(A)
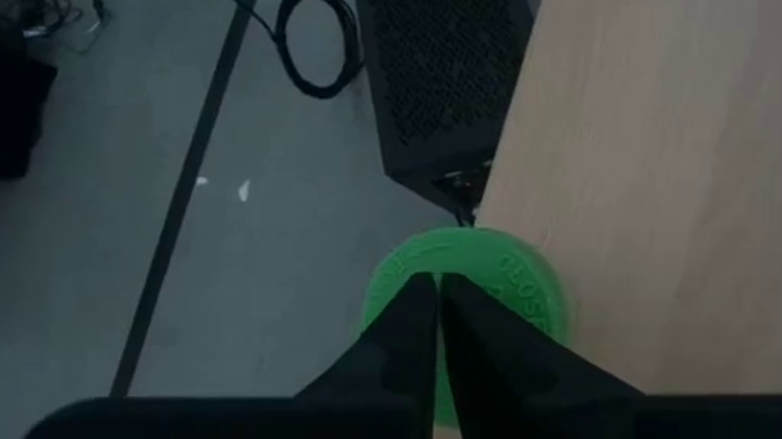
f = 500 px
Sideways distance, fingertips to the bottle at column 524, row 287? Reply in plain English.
0.017 meters to the right, more or less.
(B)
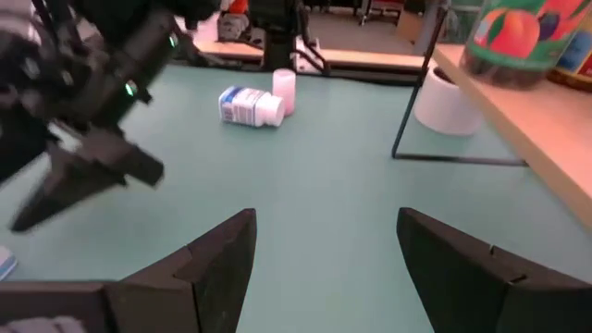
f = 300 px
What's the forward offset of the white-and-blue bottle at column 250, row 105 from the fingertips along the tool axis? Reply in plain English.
0.304 meters along the approach axis.
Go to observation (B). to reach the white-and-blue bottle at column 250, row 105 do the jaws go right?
No.
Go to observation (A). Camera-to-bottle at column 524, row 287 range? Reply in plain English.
Maybe 0.104 meters.
